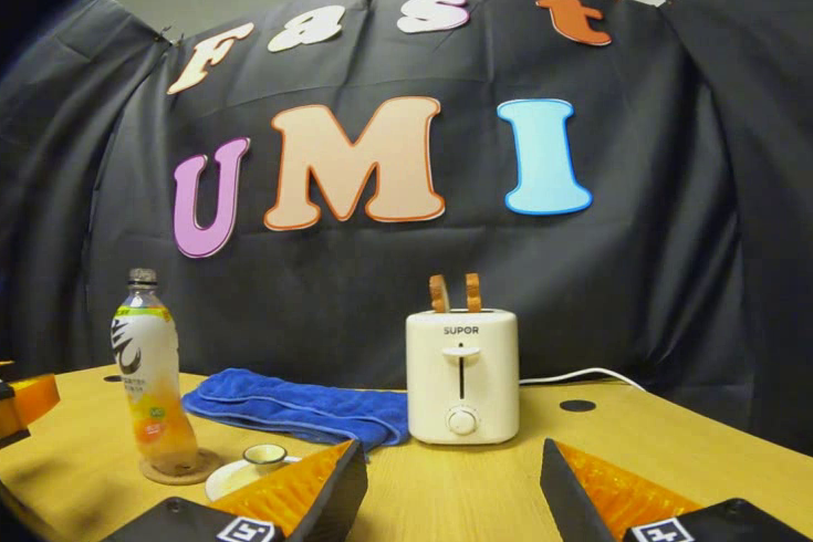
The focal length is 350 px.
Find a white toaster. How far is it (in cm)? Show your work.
Pixel: (464, 344)
Opposite edges: (406, 376), (518, 376)
Size in pixels = 518 − 406 = 112 px
Real size ≈ 13.1 cm
Distance = focal length × real size / size in pixels = 350 × 13.1 / 112 = 40.9 cm
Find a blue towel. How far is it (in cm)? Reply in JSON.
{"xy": [315, 414], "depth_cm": 41.8}
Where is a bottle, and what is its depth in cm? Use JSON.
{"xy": [154, 322], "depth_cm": 23.9}
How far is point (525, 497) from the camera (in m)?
0.270
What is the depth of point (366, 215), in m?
0.736
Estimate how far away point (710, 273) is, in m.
0.624
